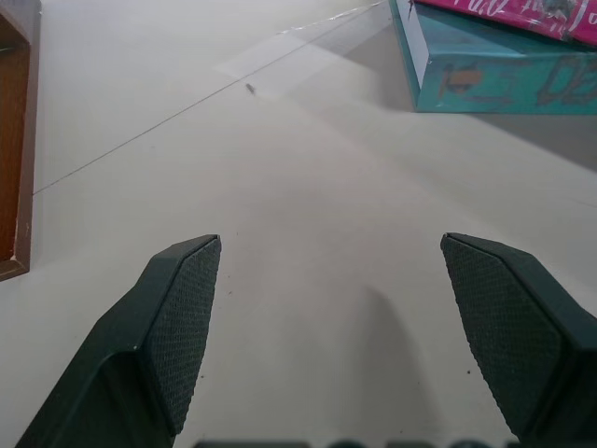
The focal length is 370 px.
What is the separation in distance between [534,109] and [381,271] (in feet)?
0.472

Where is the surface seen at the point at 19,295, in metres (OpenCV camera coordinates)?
(-0.103, 0.026, 0.134)

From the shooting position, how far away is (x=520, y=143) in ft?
0.592

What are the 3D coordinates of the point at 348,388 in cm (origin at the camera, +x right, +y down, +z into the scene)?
(1.5, 4.8, 10.7)

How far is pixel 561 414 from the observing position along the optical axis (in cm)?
6.1

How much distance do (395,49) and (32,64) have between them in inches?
9.87

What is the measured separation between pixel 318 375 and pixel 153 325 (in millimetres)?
64

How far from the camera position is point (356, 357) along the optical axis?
113mm

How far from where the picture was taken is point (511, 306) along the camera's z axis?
0.232 ft

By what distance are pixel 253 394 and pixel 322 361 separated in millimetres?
23

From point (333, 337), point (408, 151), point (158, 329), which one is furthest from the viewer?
point (408, 151)

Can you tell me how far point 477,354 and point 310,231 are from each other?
3.09 inches

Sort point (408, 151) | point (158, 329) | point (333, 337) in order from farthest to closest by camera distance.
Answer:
1. point (408, 151)
2. point (333, 337)
3. point (158, 329)

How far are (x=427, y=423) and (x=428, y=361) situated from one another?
1.7 centimetres

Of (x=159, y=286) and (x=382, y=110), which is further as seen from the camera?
(x=382, y=110)

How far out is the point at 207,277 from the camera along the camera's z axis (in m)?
0.092

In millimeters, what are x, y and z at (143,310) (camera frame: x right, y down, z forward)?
(-27, 15, 63)

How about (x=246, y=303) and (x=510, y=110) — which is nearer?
(x=246, y=303)

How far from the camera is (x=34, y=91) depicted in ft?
0.759

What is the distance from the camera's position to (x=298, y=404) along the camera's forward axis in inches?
4.11

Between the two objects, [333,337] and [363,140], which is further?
[363,140]

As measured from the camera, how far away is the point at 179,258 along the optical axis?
0.078 meters

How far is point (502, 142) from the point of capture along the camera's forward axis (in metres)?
0.181
